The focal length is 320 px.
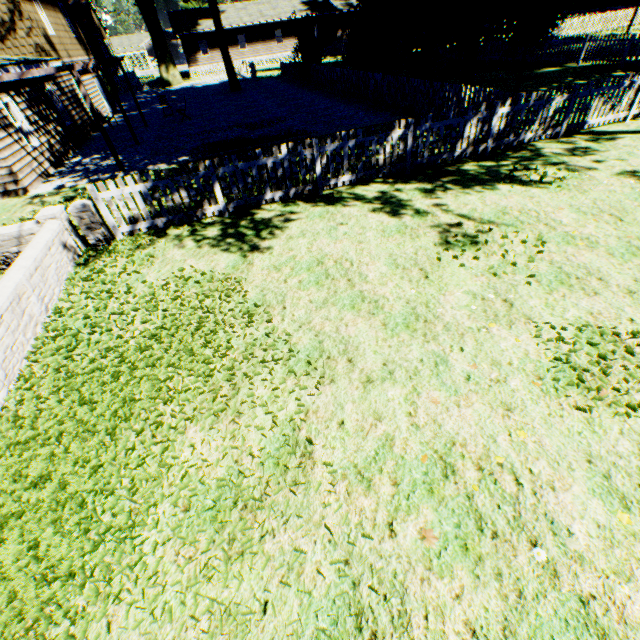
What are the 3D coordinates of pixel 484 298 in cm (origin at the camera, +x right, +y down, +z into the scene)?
(244, -32, 475)

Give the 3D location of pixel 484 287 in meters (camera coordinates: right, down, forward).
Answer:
(2.54, -0.50, 4.94)

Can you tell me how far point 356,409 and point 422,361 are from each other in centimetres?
108

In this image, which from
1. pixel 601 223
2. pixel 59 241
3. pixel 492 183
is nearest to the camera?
pixel 601 223

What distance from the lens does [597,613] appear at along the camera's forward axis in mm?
2244

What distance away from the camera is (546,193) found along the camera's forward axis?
702 centimetres

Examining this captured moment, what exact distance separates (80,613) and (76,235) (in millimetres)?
7316

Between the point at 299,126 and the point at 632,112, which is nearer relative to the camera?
the point at 632,112

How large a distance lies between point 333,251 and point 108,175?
10495 millimetres

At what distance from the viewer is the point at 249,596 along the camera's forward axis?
252cm

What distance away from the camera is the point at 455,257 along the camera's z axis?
5.55 metres

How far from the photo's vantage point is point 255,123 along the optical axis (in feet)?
52.9

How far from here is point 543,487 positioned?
9.36 ft

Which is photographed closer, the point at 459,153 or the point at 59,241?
the point at 59,241

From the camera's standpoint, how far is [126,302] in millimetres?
5652

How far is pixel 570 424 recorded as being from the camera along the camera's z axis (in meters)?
3.24

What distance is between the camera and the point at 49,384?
4363 millimetres

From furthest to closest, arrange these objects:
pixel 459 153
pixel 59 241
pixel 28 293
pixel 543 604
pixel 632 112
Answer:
1. pixel 632 112
2. pixel 459 153
3. pixel 59 241
4. pixel 28 293
5. pixel 543 604

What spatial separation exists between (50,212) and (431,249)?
25.6ft

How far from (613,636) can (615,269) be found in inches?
187

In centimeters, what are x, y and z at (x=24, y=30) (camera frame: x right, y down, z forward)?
(-1421, -1392, 1538)

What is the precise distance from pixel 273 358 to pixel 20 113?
51.6 feet

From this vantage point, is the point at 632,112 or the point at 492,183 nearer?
the point at 492,183
